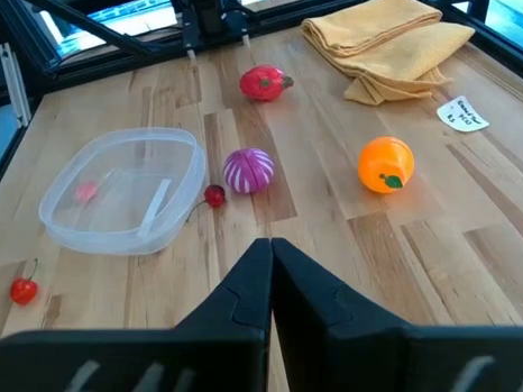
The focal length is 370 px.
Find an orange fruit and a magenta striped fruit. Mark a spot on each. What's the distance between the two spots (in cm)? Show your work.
Orange fruit: pixel (385, 165), depth ≈ 35.1 cm
Magenta striped fruit: pixel (248, 167), depth ≈ 39.9 cm
Difference across the image ≈ 13.0 cm
Depth difference = 39.9 − 35.1 = 4.8 cm
Straight-line distance = √(difference across the image² + depth difference²) = √(13.0² + 4.8²) = 13.9 cm
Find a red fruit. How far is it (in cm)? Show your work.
Position in the image: (266, 82)
Edges: (247, 96), (279, 70)
Size in the image = √((279 − 247)² + (96 − 70)²) = 41 px
Physical size ≈ 5.8 cm
Depth = focal length × physical size / size in the image = 370 × 5.8 / 41 = 52.3 cm
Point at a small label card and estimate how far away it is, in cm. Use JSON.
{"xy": [458, 115], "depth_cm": 43.4}
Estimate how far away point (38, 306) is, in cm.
36.3
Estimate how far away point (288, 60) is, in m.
0.616
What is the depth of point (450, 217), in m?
0.342
